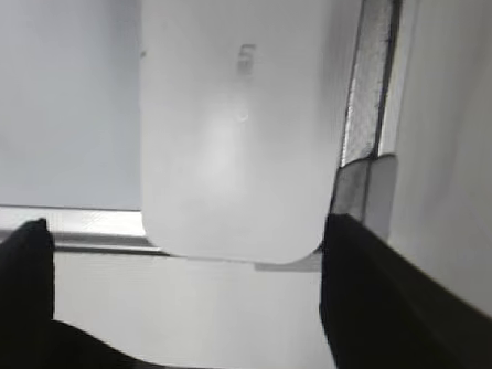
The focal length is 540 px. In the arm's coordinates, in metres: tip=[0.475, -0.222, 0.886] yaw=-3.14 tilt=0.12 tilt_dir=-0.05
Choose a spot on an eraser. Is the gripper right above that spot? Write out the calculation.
Eraser: at (242, 82)
Where the gripper would land: (202, 152)
Error right in the picture ≈ 0.011 m
Error up in the picture ≈ 0.023 m
Picture right, in the arm's axes = (cos(yaw), sin(yaw)) = (cos(-3.14), sin(-3.14)) = (-1.000, -0.002)
Picture up, in the arm's axes = (-sin(yaw), cos(yaw)) = (0.002, -1.000)
Move = error right * picture right + error up * picture up = 0.011 * (-1.000, -0.002) + 0.023 * (0.002, -1.000) = (-0.011, -0.023) m
Target = tip + move = (0.475, -0.222) + (-0.011, -0.023) = (0.464, -0.245) m
Length of the move = sqrt((-0.011)^2 + (-0.023)^2) = 0.025 m
Lined up (within 0.02 m)? 0.025 >= 0.02, so no
